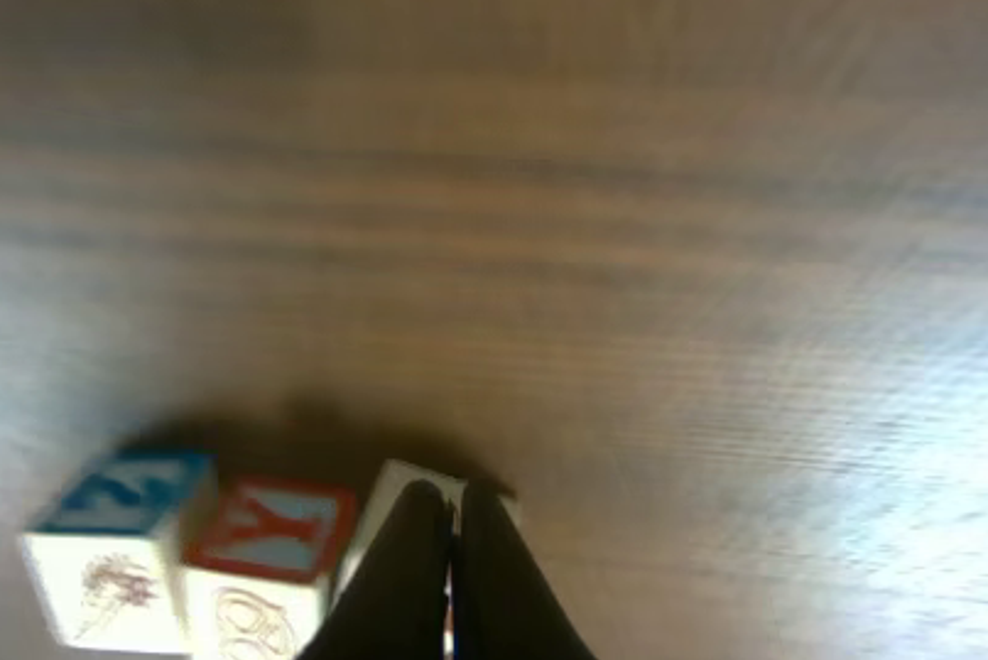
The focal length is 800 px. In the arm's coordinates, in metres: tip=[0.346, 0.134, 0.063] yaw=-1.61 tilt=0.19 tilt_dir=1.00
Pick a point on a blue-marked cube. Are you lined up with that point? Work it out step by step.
Blue-marked cube: pixel (101, 541)
Going straight down, the gripper lands at: (506, 283)
Offset right in the picture ≈ -0.083 m
Offset up in the picture ≈ -0.055 m
Picture right, in the arm's axes = (cos(yaw), sin(yaw)) = (cos(-1.61), sin(-1.61)) = (-0.039, -0.999)
Picture up, in the arm's axes = (-sin(yaw), cos(yaw)) = (0.999, -0.039)
Move = offset right · picture right + offset up · picture up = -0.083 · (-0.039, -0.999) + (-0.055) · (0.999, -0.039) = (-0.052, 0.085) m
Goal = tip + move = (0.346, 0.134) + (-0.052, 0.085) = (0.294, 0.219) m
Length of the move = √((-0.052)² + 0.085²) = 0.100 m
Lined up (within 0.02 m)? 0.100 ≥ 0.02, so no
